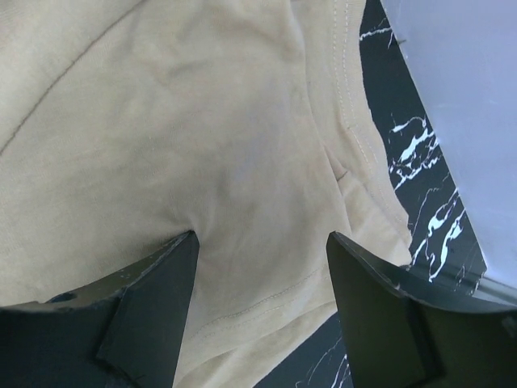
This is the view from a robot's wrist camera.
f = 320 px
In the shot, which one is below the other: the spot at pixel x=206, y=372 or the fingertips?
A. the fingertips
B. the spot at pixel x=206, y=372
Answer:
B
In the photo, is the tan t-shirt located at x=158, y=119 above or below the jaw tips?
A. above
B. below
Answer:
A
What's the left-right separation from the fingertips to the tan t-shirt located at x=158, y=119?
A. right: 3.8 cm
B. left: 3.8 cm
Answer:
B
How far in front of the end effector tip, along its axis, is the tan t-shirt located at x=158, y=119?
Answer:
2.2 cm
